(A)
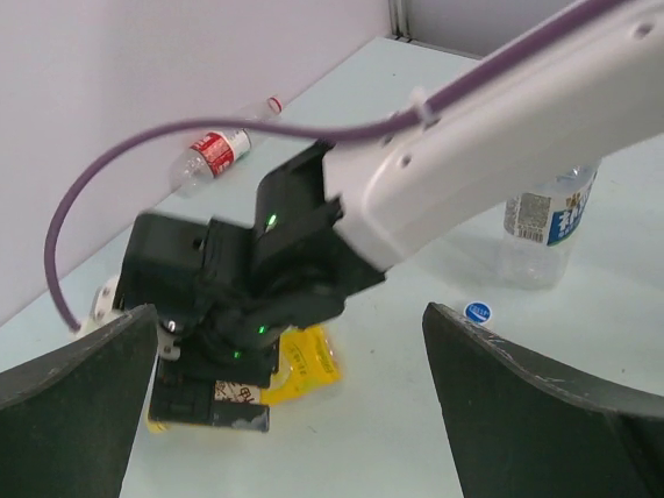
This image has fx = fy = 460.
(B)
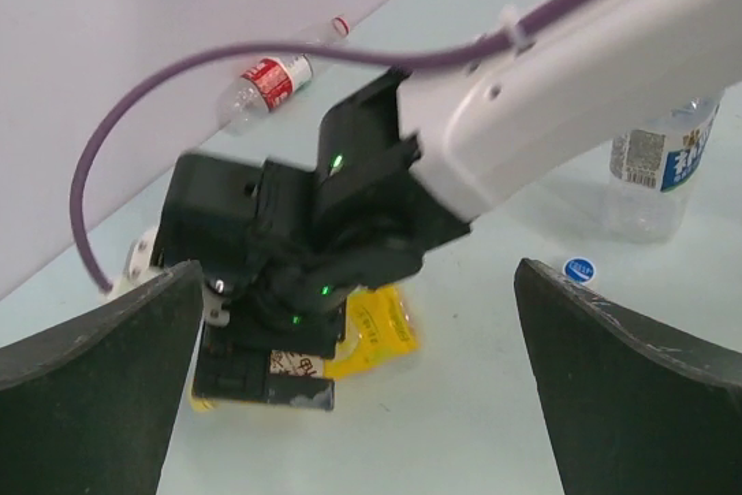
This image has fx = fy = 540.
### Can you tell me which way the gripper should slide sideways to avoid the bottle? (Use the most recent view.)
left

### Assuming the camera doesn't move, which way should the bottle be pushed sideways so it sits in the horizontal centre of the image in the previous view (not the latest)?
left

